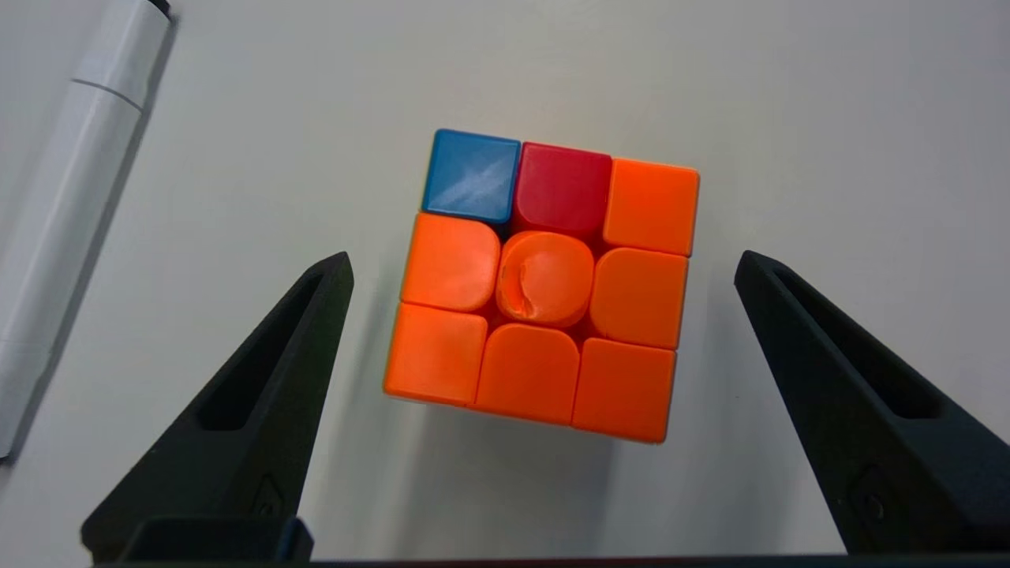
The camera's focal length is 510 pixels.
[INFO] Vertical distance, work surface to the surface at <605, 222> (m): 0.055
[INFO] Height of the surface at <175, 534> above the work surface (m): 0.098
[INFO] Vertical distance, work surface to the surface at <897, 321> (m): 0.000
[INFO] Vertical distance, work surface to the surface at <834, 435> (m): 0.068
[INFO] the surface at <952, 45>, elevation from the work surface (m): 0.000
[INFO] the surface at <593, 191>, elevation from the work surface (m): 0.055
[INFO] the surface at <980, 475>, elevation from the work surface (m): 0.088
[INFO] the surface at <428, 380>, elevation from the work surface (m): 0.056
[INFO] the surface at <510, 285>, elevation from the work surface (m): 0.056
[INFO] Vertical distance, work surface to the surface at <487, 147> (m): 0.055
